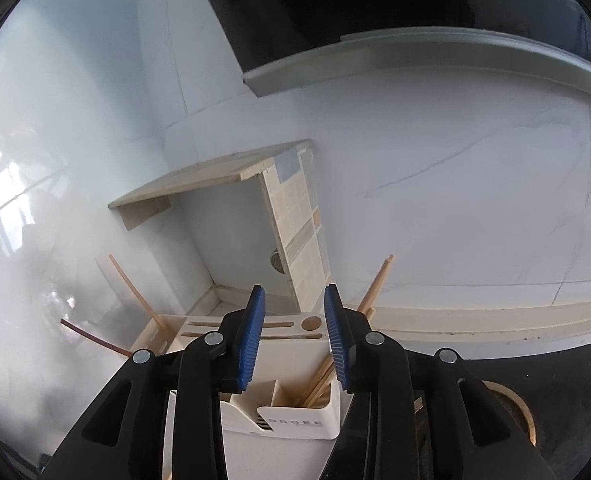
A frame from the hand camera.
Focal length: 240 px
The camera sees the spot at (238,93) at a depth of 28 cm.
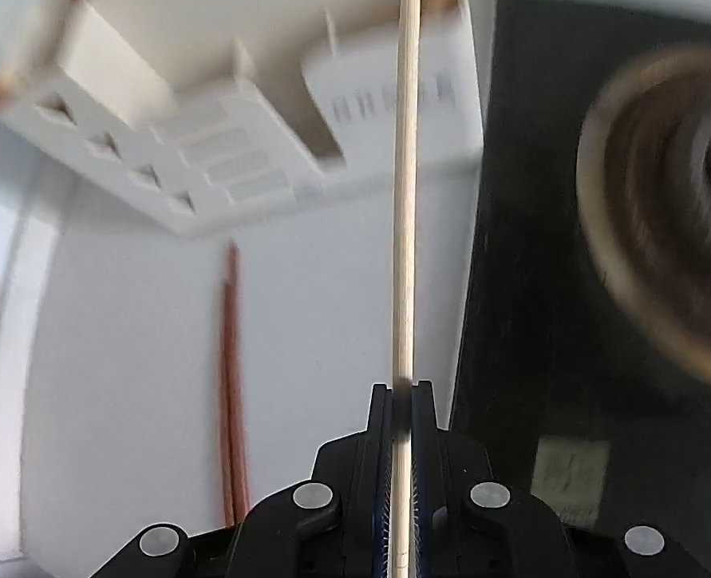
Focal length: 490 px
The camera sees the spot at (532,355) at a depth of 24 cm.
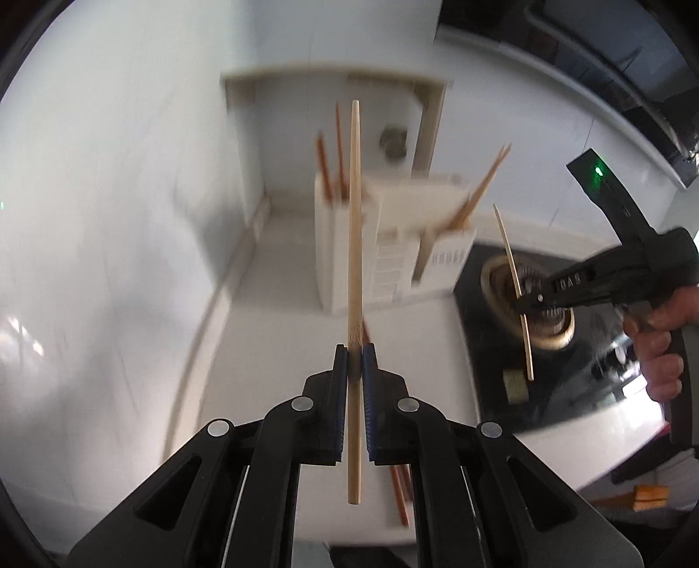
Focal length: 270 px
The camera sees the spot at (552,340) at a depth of 34 cm.
